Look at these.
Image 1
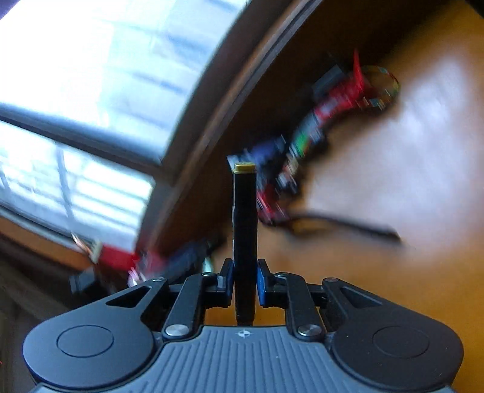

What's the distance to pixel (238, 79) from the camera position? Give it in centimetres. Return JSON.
{"value_cm": 28}

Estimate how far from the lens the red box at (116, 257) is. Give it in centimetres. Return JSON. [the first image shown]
{"value_cm": 85}

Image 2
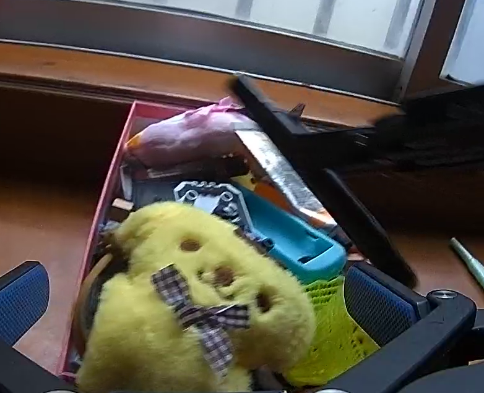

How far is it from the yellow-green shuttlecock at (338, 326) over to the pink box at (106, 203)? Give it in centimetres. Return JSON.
{"value_cm": 16}

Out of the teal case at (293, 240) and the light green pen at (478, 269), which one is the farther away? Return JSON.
{"value": "light green pen"}

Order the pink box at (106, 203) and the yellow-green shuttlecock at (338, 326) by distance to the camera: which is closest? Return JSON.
{"value": "yellow-green shuttlecock"}

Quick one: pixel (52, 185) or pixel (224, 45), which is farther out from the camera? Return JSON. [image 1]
{"value": "pixel (52, 185)"}

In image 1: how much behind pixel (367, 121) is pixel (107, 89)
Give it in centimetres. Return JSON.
{"value_cm": 24}

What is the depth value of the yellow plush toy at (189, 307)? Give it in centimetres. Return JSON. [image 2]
{"value_cm": 16}

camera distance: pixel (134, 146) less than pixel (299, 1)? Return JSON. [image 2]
{"value": true}

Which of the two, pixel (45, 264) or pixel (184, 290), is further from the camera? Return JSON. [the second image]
{"value": "pixel (45, 264)"}

